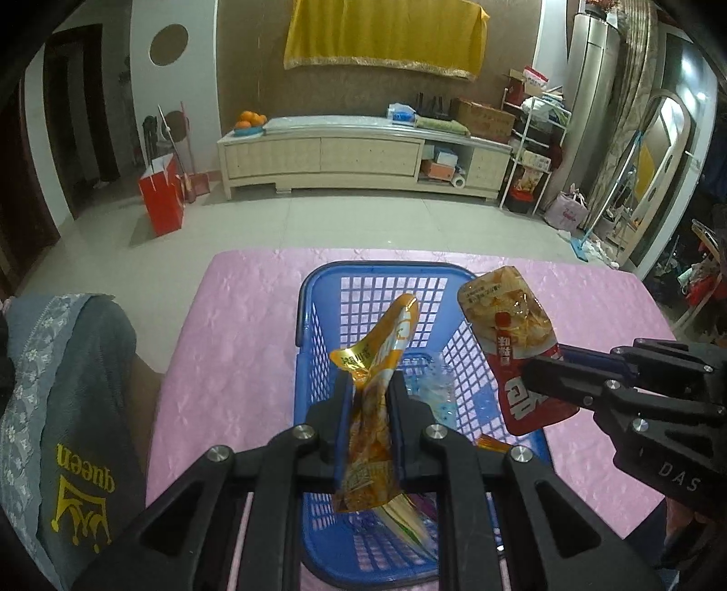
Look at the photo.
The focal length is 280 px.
If you measured from the camera, would the point at (127, 298) or the point at (459, 274) be closer?
The point at (459, 274) sits closer.

What's the distance from my viewpoint to the point at (306, 263)?
44.7 cm, roughly.

The point at (334, 249) — depth?
I'd say 47.7 cm.

Which is closer to where the photo was taken from, the point at (314, 465) or the point at (577, 459)?
Closer: the point at (314, 465)

